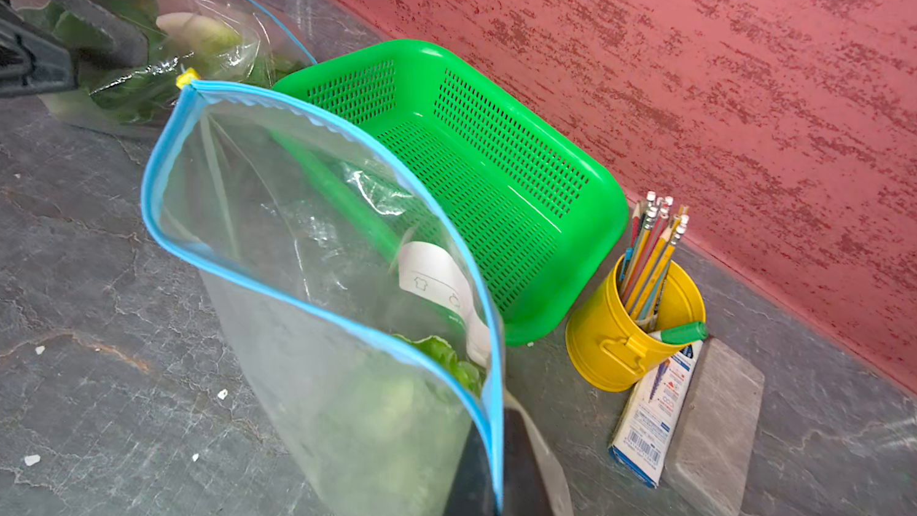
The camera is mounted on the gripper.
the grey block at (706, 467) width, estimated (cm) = 7.9
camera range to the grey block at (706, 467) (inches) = 15.0
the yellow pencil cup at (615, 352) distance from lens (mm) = 388
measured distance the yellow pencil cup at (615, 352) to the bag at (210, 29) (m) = 0.483
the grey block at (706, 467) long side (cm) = 16.0
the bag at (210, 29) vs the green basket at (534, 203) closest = bag
